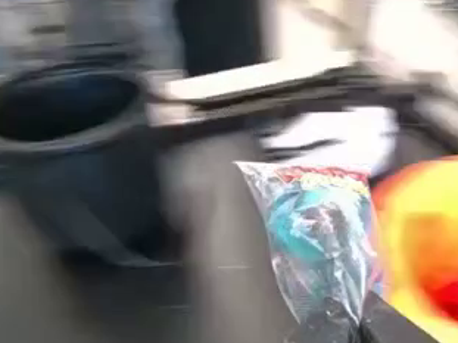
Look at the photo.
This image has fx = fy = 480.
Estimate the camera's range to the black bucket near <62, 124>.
About 0.479 m from the camera.
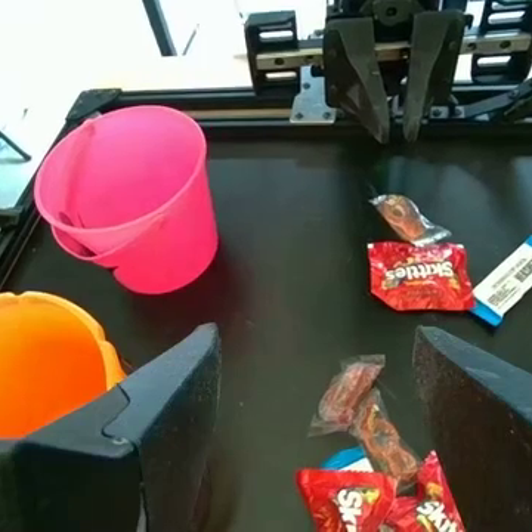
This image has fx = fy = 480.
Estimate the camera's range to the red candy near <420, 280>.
About 0.399 m from the camera.
